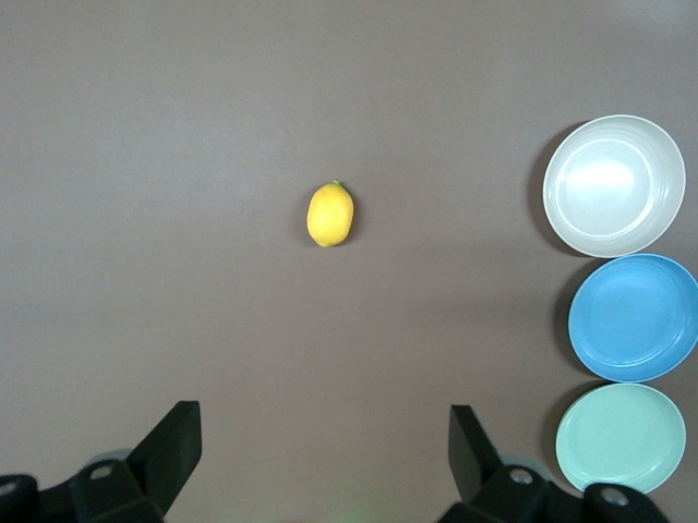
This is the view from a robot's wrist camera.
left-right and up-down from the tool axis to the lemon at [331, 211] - 0.019 meters left; 0.099 meters up
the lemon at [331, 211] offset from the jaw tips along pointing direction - 0.414 meters
